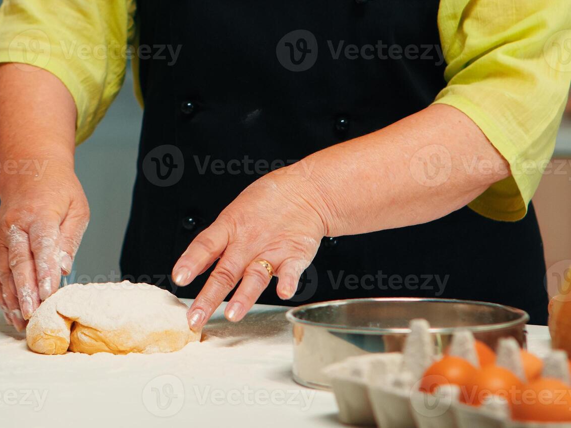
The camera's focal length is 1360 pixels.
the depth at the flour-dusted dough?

1.13 meters

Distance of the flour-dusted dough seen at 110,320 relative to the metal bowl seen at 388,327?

0.23 meters

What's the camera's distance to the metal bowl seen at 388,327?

1.10 meters

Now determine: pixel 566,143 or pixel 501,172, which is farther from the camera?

pixel 566,143

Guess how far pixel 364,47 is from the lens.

1.39 meters

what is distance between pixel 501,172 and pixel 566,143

1.17 meters

